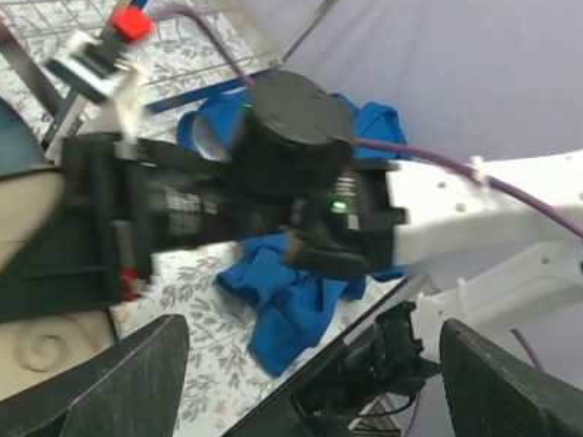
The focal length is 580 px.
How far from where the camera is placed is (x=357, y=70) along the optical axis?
89.3 centimetres

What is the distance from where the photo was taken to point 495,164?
16.24 inches

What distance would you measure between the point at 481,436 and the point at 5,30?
583 millimetres

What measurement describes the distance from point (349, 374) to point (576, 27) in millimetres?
504

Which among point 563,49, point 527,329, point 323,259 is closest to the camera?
point 323,259

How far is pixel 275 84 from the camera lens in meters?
0.344

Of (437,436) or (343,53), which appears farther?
(343,53)

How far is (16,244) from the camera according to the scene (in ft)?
1.105

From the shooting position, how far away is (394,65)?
856mm

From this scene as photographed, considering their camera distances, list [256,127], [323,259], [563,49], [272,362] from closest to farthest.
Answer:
[256,127], [323,259], [272,362], [563,49]

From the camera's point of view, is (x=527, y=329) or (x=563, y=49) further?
(x=527, y=329)

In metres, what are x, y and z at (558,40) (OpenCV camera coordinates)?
(0.334, -0.222, 0.721)

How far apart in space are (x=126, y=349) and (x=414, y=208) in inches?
12.08

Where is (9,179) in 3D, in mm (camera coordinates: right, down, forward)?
(-159, -22, 334)

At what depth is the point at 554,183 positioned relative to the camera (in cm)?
40.0

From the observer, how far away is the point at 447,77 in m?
0.816

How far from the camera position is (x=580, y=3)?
697 mm

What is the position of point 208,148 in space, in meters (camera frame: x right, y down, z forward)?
(-0.102, -0.086, 0.735)

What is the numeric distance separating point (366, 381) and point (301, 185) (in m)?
0.370

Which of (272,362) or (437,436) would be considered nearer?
(272,362)

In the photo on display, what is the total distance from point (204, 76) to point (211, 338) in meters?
0.394

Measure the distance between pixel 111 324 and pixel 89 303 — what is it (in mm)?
27

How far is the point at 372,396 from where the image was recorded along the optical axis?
67.3 centimetres
